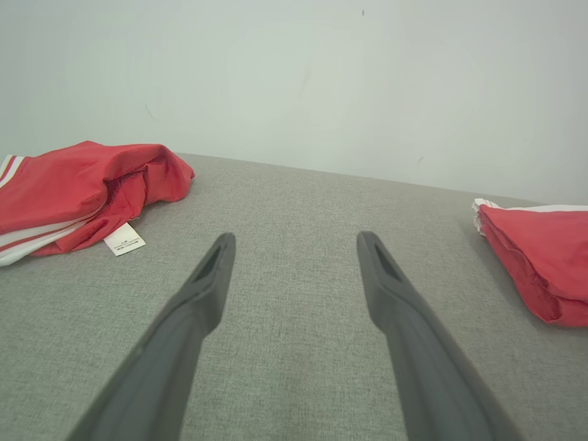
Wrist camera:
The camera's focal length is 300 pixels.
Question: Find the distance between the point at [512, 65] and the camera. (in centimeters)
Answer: 55.3 centimeters

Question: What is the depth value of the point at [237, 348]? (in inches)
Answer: 7.9 inches

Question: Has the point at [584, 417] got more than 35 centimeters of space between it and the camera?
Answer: no

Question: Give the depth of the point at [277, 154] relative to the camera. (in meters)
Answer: 0.657 meters

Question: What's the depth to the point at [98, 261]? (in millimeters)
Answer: 250 millimeters

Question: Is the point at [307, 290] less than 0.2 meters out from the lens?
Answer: no

